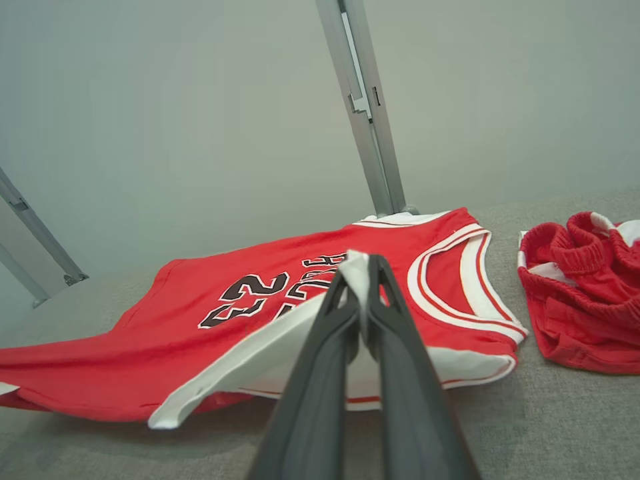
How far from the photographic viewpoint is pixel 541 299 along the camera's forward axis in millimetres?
213

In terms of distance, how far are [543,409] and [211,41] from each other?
668 mm

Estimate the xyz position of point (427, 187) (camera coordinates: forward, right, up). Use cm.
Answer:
(63.1, 21.3, 10.5)

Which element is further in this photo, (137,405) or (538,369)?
(137,405)

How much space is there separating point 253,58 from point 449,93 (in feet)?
1.119

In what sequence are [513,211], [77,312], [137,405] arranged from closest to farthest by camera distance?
[137,405] → [513,211] → [77,312]

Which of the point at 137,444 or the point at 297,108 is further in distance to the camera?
the point at 297,108

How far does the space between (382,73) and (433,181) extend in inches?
8.61

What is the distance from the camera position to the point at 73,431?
0.925 feet

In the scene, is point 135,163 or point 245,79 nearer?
point 245,79

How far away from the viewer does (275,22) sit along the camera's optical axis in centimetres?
53.7

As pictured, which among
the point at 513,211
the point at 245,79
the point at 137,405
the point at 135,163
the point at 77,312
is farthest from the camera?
the point at 135,163

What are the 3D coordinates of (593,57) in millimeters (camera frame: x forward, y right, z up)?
(442, 411, 276)

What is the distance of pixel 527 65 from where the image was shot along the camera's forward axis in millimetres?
477

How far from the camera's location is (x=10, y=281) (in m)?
0.839

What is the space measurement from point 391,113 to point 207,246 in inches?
20.92

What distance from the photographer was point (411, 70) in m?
0.529

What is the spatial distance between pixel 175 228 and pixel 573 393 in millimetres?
812

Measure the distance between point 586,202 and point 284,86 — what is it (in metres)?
0.495

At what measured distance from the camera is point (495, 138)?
1.803ft

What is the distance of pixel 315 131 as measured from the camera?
0.619 metres

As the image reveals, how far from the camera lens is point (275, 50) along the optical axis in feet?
1.837

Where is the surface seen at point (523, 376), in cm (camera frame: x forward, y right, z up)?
(18.6, 12.3, -8.3)
